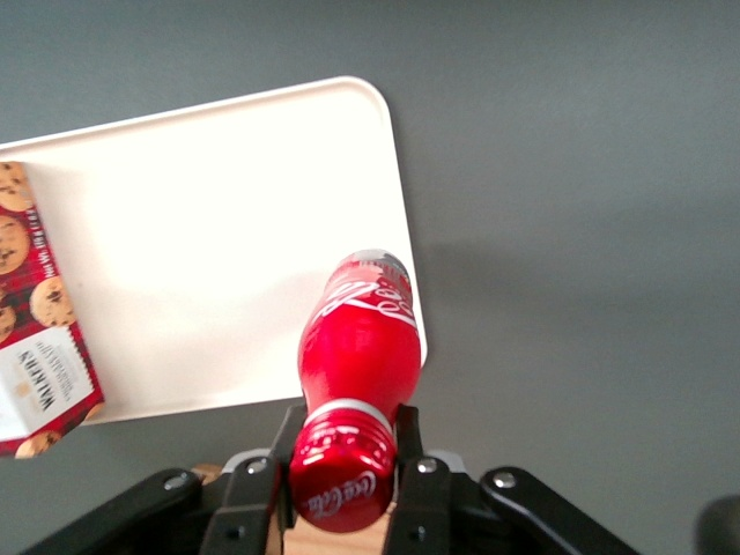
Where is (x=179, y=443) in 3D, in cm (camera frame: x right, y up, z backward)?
(-18.6, -15.8, -42.2)

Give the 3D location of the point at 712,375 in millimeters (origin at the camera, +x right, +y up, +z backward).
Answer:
(294, -85, -384)

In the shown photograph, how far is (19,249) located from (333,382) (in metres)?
0.345

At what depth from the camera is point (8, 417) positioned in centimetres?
32.3

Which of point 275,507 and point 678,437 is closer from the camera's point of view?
point 275,507

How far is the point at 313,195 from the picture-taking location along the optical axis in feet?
1.161

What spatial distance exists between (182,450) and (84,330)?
143mm

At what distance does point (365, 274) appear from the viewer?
0.188m

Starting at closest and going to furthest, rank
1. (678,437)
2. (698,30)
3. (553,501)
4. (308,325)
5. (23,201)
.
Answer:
(553,501) < (308,325) < (698,30) < (23,201) < (678,437)

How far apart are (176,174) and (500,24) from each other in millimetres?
270

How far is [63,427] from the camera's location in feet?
1.179

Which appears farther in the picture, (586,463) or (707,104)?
(586,463)

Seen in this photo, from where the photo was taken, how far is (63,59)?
336mm

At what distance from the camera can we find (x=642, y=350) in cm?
38.0

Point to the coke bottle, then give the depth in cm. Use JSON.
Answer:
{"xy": [360, 338], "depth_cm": 14.9}

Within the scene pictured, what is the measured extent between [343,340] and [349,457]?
4.8 cm

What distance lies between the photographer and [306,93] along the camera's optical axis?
0.334 m

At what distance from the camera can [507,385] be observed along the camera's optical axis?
39.1 centimetres
